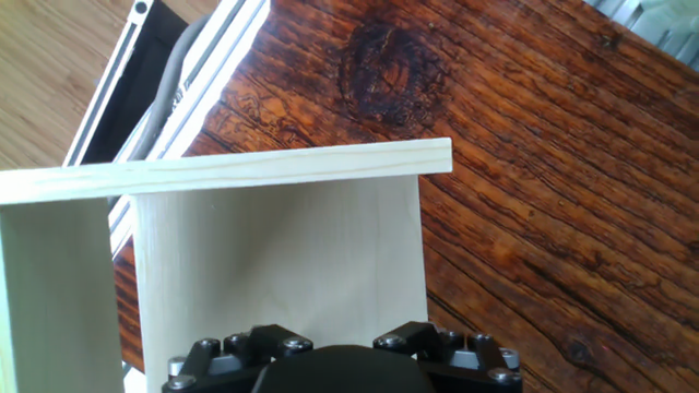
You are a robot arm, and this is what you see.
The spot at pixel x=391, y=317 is 0.26 m above the table.
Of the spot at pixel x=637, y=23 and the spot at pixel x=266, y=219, the spot at pixel x=266, y=219 is higher.
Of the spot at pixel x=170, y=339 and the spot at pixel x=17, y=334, the spot at pixel x=17, y=334 is higher.
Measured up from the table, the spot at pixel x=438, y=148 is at 0.38 m.
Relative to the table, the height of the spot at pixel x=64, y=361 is 0.34 m.
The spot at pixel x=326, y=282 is 0.26 m above the table.
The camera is 0.54 m above the table.
